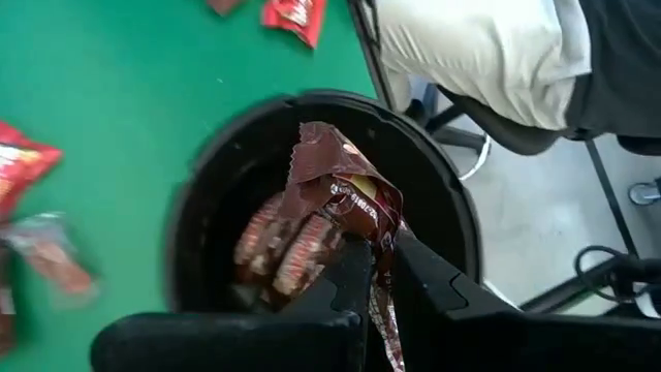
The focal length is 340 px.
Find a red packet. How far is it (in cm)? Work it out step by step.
Location: (294, 16)
Edge pixels: (263, 14), (321, 24)
Size in pixels = √((321 - 263)² + (24 - 14)²) = 59 px
Actual size ≈ 6.1 cm
Distance from the camera = focal length × actual size / size in pixels = 340 × 6.1 / 59 = 35.2 cm
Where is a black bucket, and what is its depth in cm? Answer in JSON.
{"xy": [240, 172], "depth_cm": 18.5}
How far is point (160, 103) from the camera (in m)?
0.285
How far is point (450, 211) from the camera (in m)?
0.222
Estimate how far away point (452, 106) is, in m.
1.149
